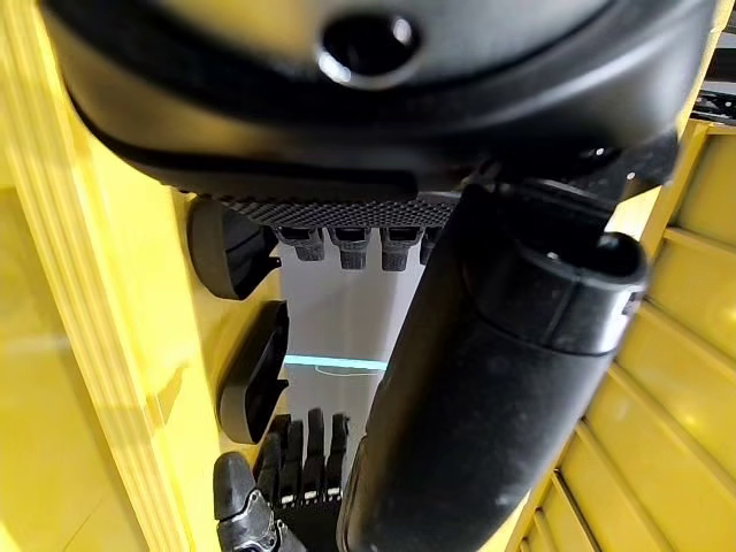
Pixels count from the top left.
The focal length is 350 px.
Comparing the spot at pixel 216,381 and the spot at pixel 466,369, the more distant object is the spot at pixel 216,381.
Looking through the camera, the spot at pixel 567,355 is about 6.7 centimetres away.
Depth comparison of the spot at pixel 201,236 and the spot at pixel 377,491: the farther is the spot at pixel 201,236.
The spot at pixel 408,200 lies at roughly 7.1 centimetres from the camera.
